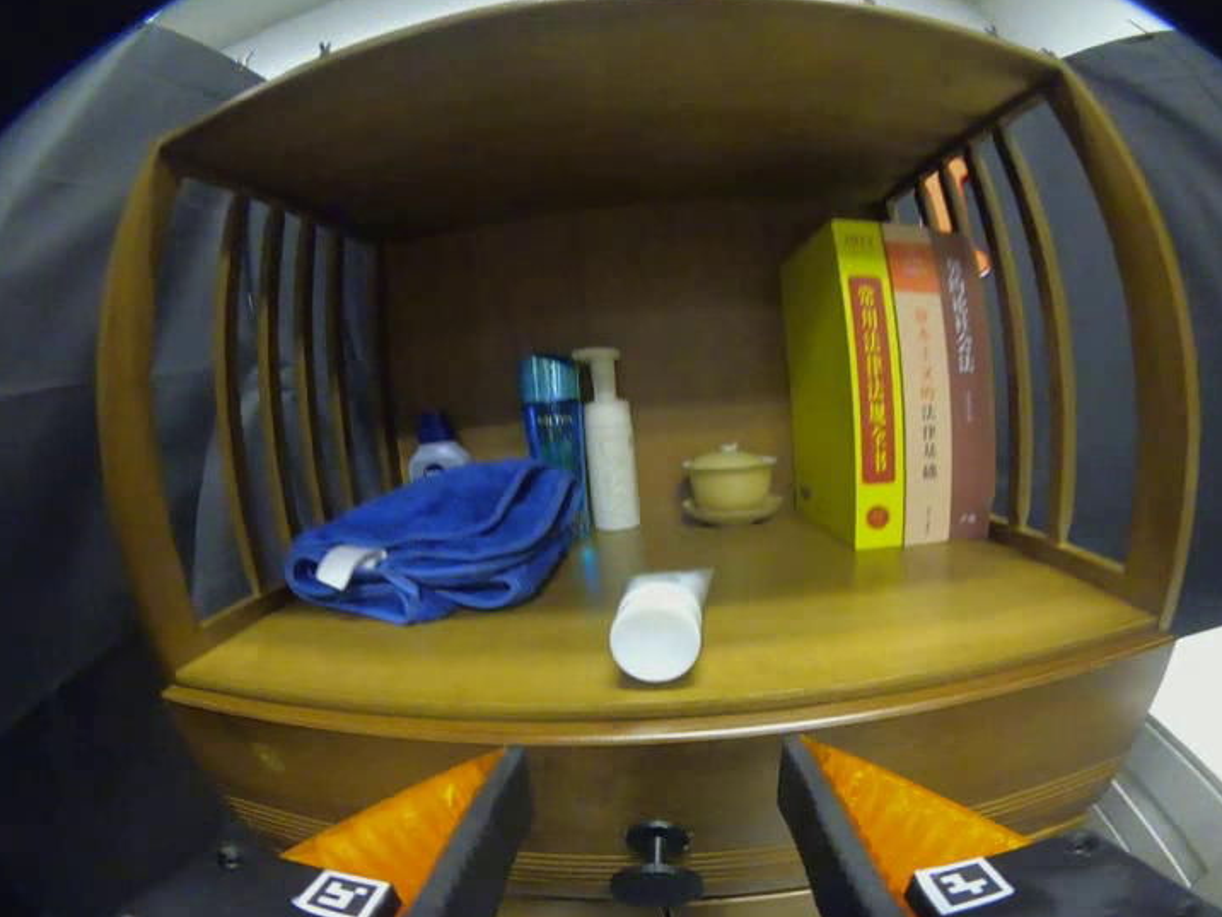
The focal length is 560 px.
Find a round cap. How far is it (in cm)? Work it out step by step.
Location: (659, 622)
Edges: (611, 632), (700, 632)
Size in pixels = 700 - 611 = 89 px
Actual size ~ 3.9 cm
Depth = focal length * actual size / size in pixels = 560 * 3.9 / 89 = 24.5 cm
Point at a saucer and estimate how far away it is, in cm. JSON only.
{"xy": [733, 518], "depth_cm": 51.8}
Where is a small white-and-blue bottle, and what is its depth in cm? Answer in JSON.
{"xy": [436, 448], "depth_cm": 53.9}
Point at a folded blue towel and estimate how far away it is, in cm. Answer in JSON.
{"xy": [437, 542], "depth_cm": 34.4}
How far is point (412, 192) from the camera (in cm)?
40.2
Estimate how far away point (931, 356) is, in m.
0.384
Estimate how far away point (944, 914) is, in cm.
5.4
